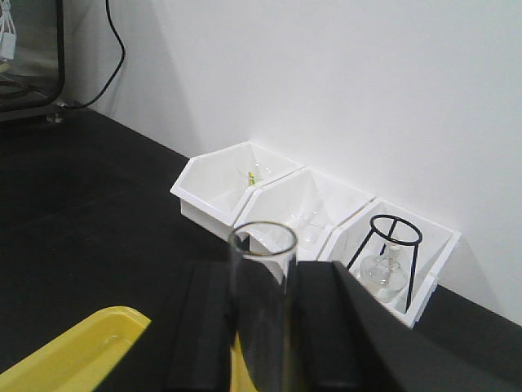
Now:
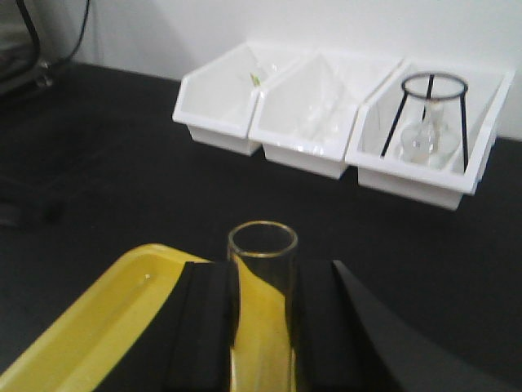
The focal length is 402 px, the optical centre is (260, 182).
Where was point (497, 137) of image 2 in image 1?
[439, 283]
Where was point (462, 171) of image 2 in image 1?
[404, 310]
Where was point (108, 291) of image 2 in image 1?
[76, 342]
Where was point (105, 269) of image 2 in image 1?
[74, 318]
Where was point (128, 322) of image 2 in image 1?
[85, 376]
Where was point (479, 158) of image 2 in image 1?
[420, 302]
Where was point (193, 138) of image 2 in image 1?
[181, 212]
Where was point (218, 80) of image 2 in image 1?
[217, 167]
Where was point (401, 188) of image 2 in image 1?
hidden
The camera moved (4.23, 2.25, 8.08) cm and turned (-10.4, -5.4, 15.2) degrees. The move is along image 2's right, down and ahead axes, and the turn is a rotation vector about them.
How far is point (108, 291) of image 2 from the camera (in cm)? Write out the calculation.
Match in image 1: (76, 342)
Lens distortion: small
With the camera's turn undone = (76, 342) rotated by (10.4, 5.4, -15.2) degrees = (163, 293)
Shift in x = 163 - 108 = 55 px
Pixels from centre = 163 - 260 = -97 px
Depth = (focal length · move right - pixels from centre · move ahead) / shift = (402 · 4.23 - (-97) · 8.08) / 55 = (1700.46 - (-783.76)) / 55 = 2484.22 / 55 = 45.2 cm
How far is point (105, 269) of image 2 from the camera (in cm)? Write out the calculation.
Match in image 1: (74, 318)
Lens distortion: small
With the camera's turn undone = (74, 318) rotated by (10.4, 5.4, -15.2) degrees = (155, 273)
Shift in x = 155 - 105 = 50 px
Pixels from centre = 155 - 260 = -105 px
Depth = (focal length · move right - pixels from centre · move ahead) / shift = (402 · 4.23 - (-105) · 8.08) / 50 = (1700.46 - (-848.4)) / 50 = 2548.86 / 50 = 51.0 cm
